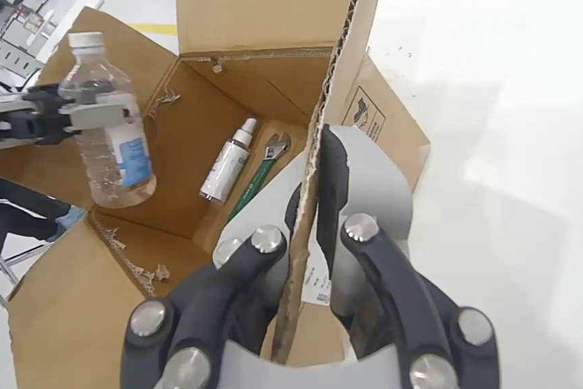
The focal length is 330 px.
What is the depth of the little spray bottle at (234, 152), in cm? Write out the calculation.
Actual size ≈ 12.1 cm
Edge pixels: (210, 199), (253, 117)
Size in pixels = √((253 − 210)² + (199 − 117)²) = 93 px
Depth = focal length × actual size ÷ size in pixels = 330 × 12.1 ÷ 93 = 42.9 cm
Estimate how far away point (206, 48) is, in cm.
32.4
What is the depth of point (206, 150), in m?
0.427
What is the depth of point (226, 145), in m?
0.430
